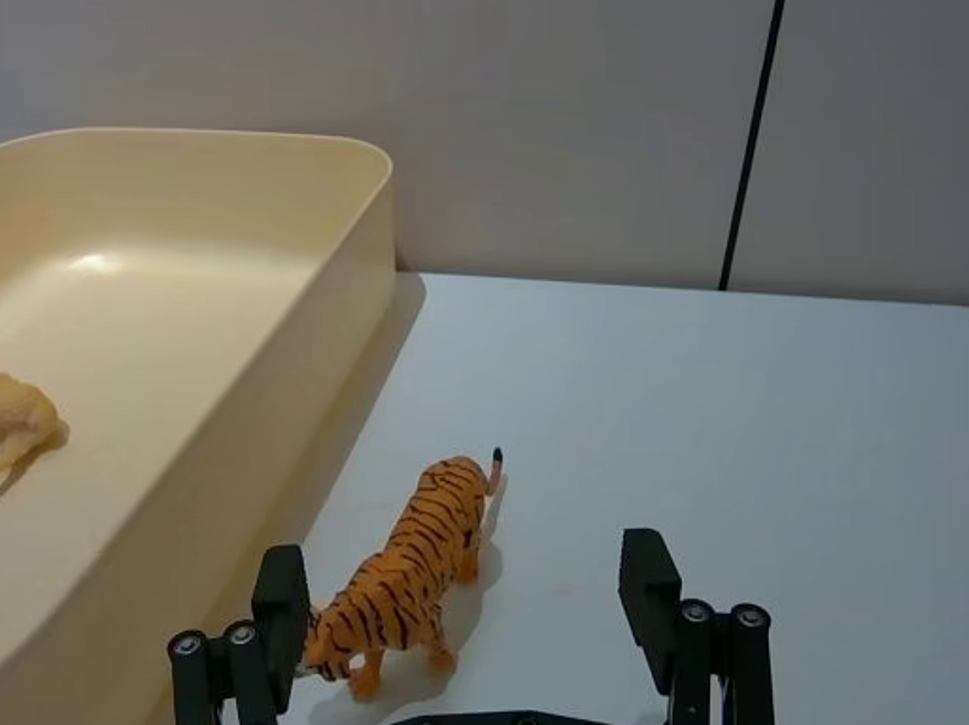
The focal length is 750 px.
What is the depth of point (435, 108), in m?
0.38
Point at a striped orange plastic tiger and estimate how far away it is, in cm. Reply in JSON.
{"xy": [407, 569], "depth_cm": 21.1}
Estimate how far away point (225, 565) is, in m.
0.26
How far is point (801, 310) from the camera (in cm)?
38.6
